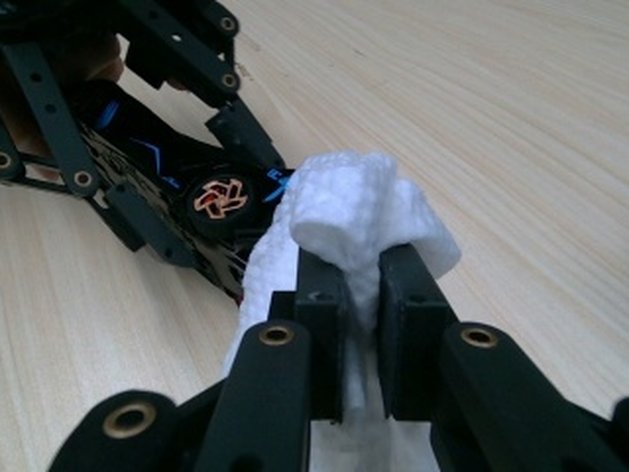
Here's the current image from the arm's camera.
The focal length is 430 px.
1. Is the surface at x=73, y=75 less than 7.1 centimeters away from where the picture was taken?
No
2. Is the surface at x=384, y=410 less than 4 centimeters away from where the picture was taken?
No
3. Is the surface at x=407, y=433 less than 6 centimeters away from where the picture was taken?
No
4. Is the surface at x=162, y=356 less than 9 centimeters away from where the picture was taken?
No
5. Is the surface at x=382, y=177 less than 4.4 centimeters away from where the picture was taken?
No
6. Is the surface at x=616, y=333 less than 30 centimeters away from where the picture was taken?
Yes
